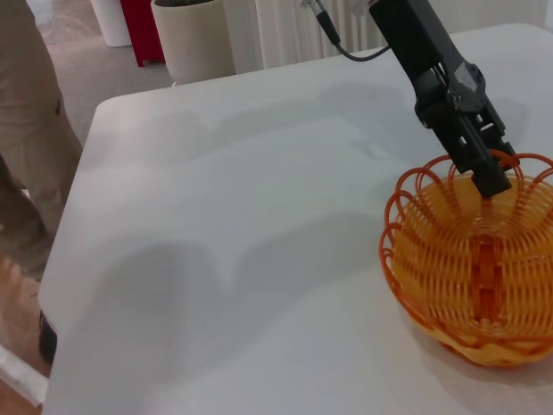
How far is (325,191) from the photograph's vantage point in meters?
0.445

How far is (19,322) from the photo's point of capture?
1.421m

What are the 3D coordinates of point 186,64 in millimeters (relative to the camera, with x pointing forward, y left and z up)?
(2045, 337, 538)

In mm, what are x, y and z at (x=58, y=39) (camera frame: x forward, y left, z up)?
(3404, 1353, 1042)

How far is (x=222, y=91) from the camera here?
671mm

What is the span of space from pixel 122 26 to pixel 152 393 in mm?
2945

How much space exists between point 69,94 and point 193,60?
32.94 inches

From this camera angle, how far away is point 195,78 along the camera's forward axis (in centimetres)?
207.4

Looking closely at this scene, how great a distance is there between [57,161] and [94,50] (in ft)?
7.069

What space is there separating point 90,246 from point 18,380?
95.6cm

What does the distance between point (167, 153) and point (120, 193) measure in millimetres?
76

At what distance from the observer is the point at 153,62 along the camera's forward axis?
276.6cm

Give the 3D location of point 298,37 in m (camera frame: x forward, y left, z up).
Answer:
(1.650, -0.067, 0.517)

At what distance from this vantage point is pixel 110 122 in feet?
2.094

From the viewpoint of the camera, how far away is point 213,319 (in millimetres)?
340

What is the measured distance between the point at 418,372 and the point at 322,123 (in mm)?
321

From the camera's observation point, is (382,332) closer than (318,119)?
Yes

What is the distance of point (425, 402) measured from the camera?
27.0 cm

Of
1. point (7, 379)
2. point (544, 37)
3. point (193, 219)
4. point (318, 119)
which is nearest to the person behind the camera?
point (193, 219)

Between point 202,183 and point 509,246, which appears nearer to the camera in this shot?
point 509,246

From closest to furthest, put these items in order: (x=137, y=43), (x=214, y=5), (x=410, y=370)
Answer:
1. (x=410, y=370)
2. (x=214, y=5)
3. (x=137, y=43)

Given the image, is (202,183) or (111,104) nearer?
(202,183)

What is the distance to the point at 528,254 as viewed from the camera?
322 mm
